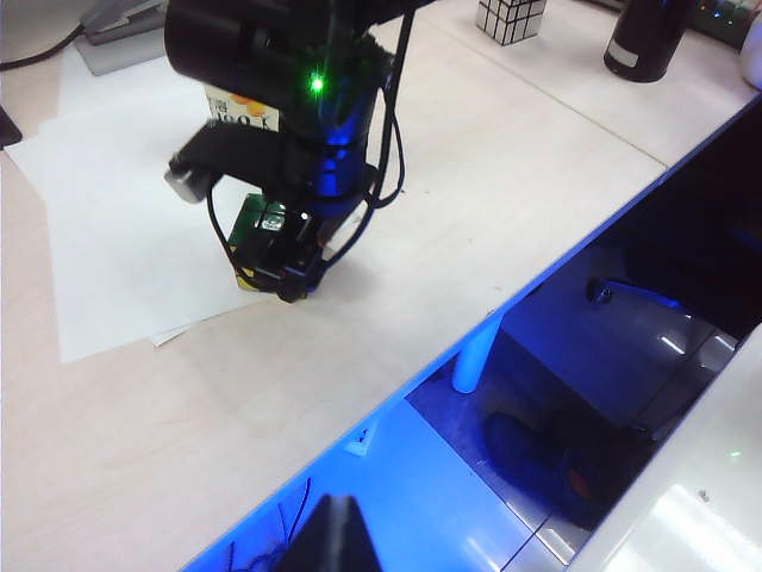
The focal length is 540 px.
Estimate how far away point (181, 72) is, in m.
0.302
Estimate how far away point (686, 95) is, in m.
0.630
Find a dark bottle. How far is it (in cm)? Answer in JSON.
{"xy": [649, 41], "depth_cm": 60.1}
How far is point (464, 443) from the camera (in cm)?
118.0
